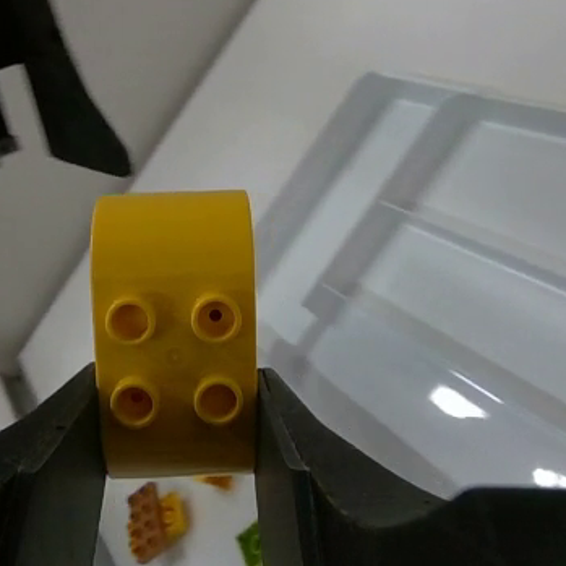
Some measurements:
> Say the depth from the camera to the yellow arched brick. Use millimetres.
122
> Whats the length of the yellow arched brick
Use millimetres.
58
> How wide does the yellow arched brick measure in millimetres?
31
